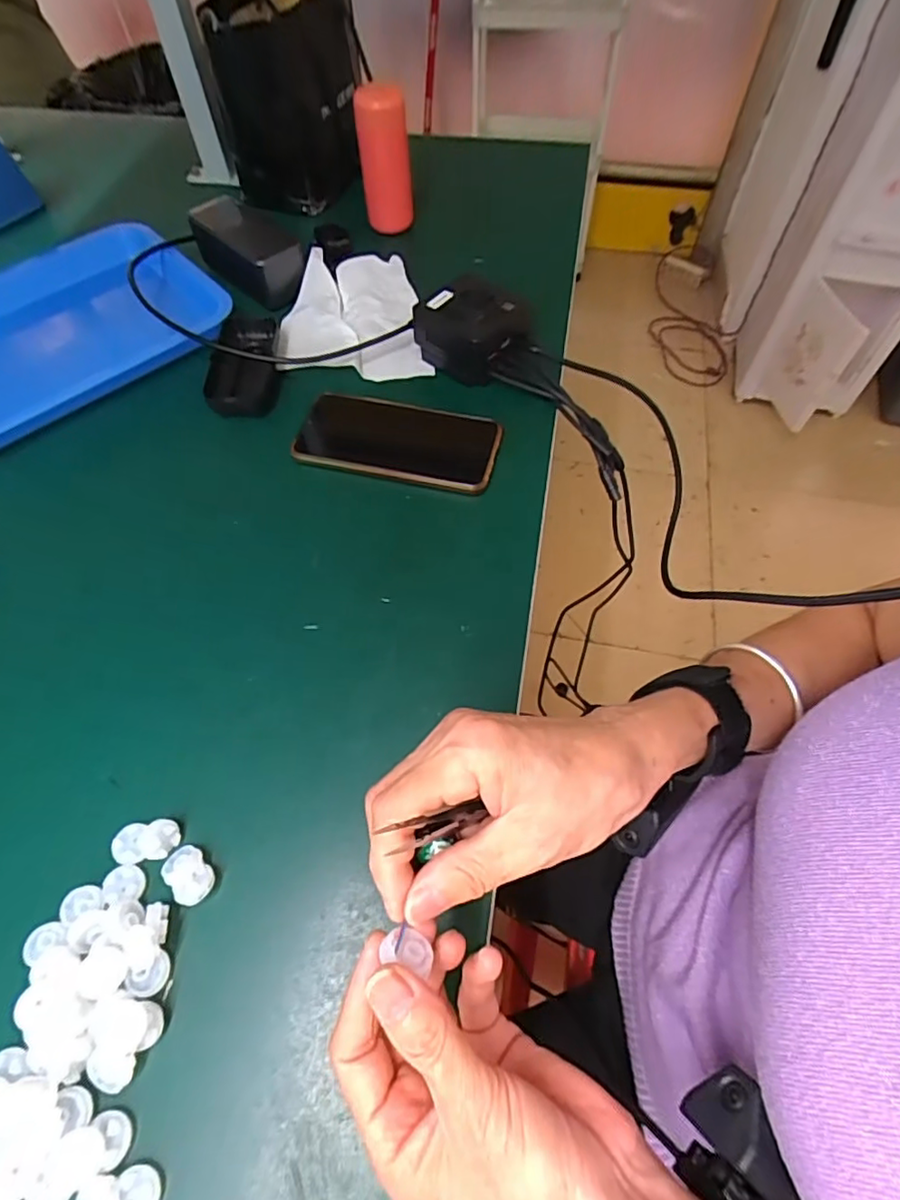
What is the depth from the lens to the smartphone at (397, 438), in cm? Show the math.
Opposite edges: (300, 426), (495, 461)
Real size parallel to the image plane ≈ 16.1 cm
Size in pixels = √((495 - 300)² + (461 - 426)²) = 198 px
Focal length ≈ 580 px
Depth = focal length · real size / size in pixels = 580 · 16.1 / 198 = 47.2 cm
